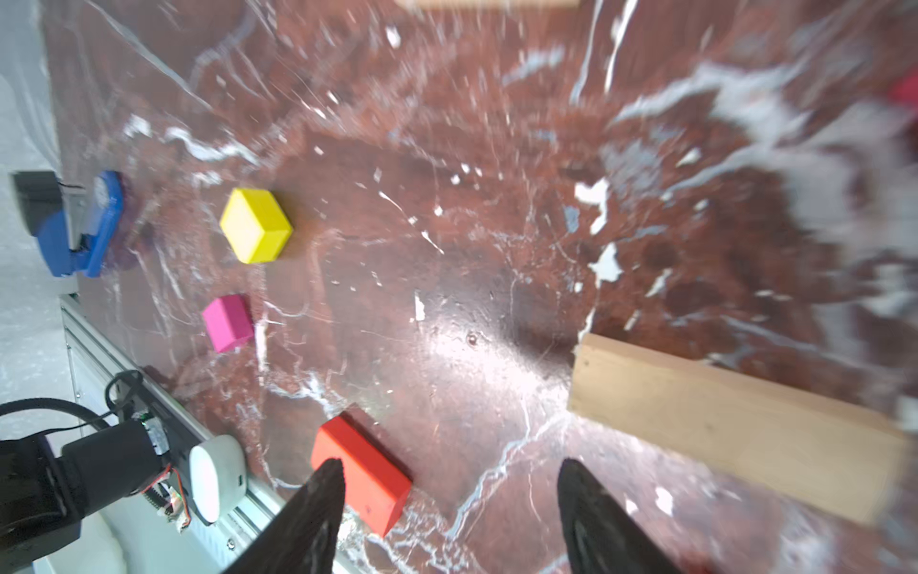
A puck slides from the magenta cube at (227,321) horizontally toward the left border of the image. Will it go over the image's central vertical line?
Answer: no
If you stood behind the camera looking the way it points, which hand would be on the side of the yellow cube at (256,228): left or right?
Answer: left
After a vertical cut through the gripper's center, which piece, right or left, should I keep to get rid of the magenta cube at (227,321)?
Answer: right
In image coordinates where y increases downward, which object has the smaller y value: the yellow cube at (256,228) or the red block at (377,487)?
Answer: the yellow cube
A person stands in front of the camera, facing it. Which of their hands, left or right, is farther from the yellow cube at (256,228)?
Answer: left
